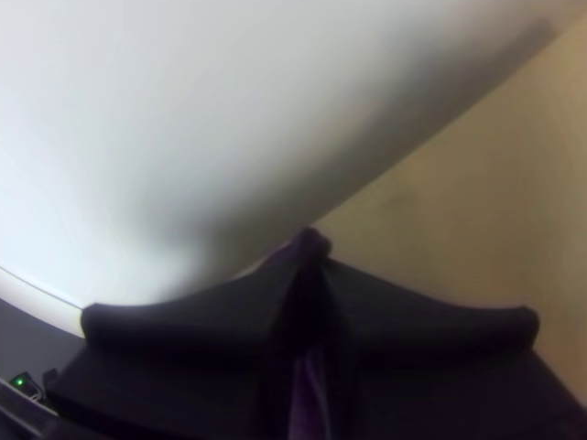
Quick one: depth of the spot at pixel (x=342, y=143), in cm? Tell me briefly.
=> The depth of the spot at pixel (x=342, y=143) is 50.0 centimetres.
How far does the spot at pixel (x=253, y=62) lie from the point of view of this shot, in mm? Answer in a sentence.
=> From the viewpoint of this photo, the spot at pixel (x=253, y=62) is 376 millimetres away.
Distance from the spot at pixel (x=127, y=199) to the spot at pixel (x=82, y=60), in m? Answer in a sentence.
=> In the real scene, the spot at pixel (x=82, y=60) and the spot at pixel (x=127, y=199) are separated by 0.293 metres, point to point.
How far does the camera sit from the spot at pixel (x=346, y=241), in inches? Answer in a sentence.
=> In camera coordinates, the spot at pixel (x=346, y=241) has a depth of 11.7 inches.
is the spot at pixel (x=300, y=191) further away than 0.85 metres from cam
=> Nope
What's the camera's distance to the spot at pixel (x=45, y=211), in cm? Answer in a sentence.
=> The distance from the camera to the spot at pixel (x=45, y=211) is 56.7 centimetres.
